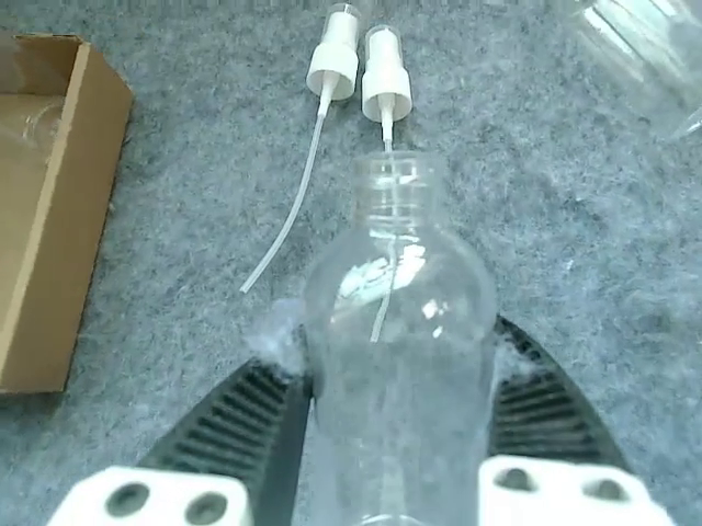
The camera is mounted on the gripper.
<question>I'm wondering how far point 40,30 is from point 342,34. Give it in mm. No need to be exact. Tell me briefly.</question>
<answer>Estimated: 175 mm.</answer>
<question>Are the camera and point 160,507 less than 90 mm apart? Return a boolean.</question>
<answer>True</answer>
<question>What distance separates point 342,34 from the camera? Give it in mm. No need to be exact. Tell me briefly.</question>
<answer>230 mm.</answer>
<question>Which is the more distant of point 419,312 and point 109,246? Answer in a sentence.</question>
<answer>Point 109,246 is further.</answer>
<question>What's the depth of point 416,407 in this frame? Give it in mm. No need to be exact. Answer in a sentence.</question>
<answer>Its depth is about 100 mm.</answer>
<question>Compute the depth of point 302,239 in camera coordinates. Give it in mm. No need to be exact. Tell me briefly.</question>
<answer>Estimated at 227 mm.</answer>
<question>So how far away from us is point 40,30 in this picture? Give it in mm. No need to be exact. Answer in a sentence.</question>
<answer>I'd estimate 273 mm.</answer>
